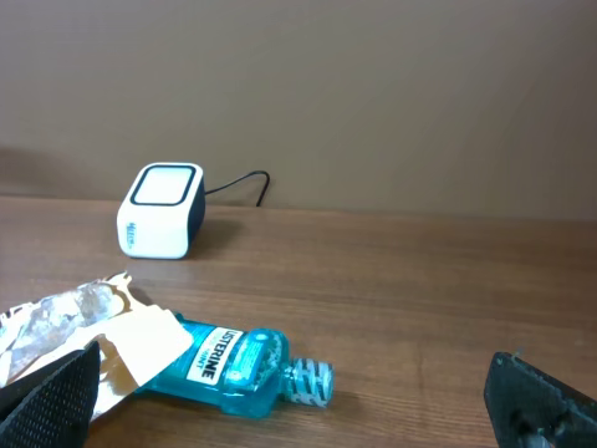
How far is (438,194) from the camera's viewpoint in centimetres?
60.1

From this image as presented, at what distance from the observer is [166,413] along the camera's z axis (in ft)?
0.976

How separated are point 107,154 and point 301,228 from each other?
334mm

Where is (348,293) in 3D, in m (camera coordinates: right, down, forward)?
(0.054, 0.074, 0.437)

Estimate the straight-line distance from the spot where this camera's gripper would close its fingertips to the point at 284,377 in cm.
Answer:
20.7

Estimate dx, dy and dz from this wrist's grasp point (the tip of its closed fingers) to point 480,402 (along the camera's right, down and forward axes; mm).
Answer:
(141, 102, 215)

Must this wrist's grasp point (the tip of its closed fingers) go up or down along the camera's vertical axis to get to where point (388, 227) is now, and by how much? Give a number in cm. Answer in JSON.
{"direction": "up", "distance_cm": 3.0}

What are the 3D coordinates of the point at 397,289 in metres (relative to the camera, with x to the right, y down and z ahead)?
(0.108, 0.071, 0.442)

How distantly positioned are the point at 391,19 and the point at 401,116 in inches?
4.84

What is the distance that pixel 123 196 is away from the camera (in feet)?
2.174

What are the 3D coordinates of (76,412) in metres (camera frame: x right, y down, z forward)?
(-0.048, 0.041, 0.086)

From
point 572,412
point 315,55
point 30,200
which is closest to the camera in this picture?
point 572,412

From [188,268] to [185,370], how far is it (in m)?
0.207

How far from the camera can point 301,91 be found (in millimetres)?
556

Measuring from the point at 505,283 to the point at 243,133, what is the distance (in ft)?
1.299

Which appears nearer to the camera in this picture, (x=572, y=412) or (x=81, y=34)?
(x=572, y=412)

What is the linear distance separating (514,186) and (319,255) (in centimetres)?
31.0

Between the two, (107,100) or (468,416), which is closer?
(468,416)

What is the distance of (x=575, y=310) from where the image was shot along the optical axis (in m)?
0.411

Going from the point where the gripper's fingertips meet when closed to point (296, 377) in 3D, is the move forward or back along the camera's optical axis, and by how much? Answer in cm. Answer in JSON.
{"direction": "forward", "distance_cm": 19.0}

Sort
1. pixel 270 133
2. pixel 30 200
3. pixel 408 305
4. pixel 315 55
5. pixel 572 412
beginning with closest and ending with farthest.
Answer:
pixel 572 412 → pixel 408 305 → pixel 315 55 → pixel 270 133 → pixel 30 200

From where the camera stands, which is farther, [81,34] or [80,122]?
[80,122]

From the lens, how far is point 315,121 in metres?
0.573

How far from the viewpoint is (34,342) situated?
30.0cm

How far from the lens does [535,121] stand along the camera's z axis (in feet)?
1.772

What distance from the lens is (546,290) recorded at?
0.441 metres

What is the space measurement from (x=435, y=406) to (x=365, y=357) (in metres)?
0.069
